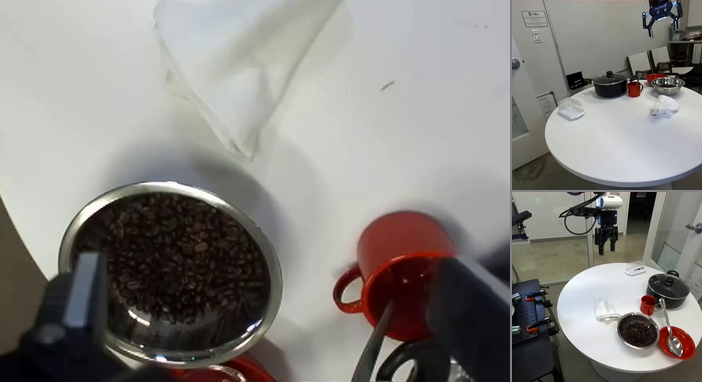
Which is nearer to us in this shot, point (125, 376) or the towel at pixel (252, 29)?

point (125, 376)

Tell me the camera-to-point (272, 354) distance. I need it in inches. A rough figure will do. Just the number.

26

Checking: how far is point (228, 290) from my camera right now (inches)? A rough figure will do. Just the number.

22

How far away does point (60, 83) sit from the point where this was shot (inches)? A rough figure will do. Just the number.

21

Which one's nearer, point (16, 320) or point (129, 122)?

point (129, 122)

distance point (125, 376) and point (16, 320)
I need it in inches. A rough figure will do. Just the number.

70

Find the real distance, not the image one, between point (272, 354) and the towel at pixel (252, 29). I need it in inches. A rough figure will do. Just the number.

14

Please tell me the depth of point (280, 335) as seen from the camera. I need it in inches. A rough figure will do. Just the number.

26

